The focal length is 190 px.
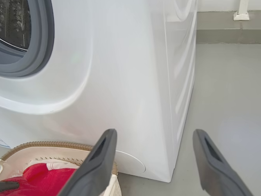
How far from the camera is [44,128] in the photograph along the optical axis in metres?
0.438

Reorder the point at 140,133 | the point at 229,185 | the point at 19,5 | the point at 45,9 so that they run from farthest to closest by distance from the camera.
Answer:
the point at 19,5 > the point at 140,133 > the point at 45,9 > the point at 229,185

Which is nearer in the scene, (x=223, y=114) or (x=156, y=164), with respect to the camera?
(x=156, y=164)

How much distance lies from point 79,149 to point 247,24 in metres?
0.874

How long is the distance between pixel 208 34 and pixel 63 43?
2.560 ft

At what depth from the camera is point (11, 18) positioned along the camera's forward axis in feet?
1.799

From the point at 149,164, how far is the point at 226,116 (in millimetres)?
316

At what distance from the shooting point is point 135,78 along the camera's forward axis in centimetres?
24.5

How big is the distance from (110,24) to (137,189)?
0.390m

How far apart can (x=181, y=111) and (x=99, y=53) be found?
26.3 centimetres

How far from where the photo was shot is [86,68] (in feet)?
0.903

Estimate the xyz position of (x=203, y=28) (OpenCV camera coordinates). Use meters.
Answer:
(0.339, -0.327, 0.880)

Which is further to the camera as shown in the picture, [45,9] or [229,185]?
[45,9]

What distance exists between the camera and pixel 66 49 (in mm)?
281

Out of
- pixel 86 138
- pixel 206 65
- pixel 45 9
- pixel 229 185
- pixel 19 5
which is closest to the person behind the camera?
pixel 229 185

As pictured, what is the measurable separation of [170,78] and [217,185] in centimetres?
21.9

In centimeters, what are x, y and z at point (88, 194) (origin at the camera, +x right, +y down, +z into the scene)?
(-1.5, 3.3, 6.7)

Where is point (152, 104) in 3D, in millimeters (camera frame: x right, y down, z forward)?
(31, 9, 266)

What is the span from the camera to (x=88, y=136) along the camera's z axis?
1.289ft

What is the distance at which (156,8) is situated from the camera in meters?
0.193

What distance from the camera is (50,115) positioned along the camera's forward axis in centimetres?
38.8

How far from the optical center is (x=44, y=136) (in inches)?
18.56

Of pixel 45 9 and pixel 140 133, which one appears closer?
pixel 45 9
